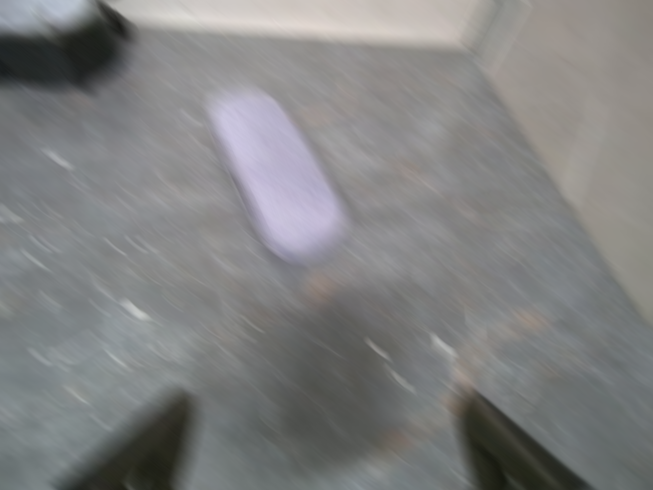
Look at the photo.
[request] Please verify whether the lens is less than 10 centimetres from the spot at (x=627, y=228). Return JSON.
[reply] {"answer": false}
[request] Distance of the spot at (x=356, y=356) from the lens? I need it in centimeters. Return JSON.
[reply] {"answer_cm": 18.5}
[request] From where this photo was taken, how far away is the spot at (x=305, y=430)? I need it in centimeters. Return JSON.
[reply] {"answer_cm": 16.1}
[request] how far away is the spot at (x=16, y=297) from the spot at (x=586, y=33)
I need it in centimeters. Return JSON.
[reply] {"answer_cm": 57.0}
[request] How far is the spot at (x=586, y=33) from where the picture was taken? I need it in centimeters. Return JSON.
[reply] {"answer_cm": 30.8}
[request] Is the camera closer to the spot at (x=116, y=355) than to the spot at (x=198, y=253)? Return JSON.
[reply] {"answer": true}
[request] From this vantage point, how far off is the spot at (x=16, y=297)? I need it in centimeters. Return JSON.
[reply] {"answer_cm": 17.7}
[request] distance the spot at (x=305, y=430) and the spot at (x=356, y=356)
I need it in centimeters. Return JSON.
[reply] {"answer_cm": 5.1}
